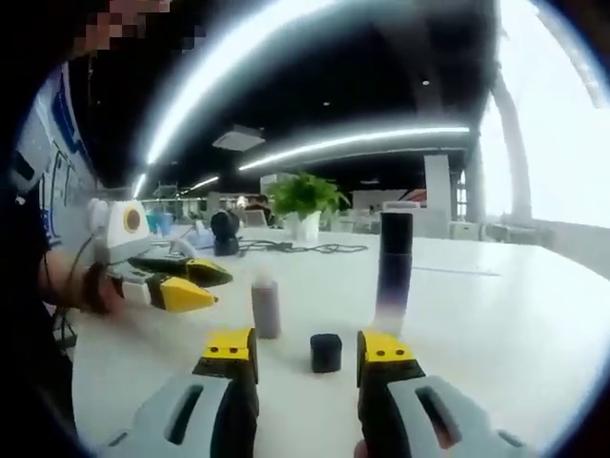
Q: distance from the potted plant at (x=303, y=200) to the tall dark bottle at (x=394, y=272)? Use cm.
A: 72.9 cm
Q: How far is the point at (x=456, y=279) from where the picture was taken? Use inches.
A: 12.7 in
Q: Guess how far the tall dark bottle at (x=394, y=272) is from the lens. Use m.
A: 0.164 m
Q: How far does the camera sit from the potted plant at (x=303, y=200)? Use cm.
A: 86.1 cm
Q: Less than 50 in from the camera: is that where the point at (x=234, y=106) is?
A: nope
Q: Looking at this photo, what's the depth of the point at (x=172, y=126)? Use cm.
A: 258.7 cm
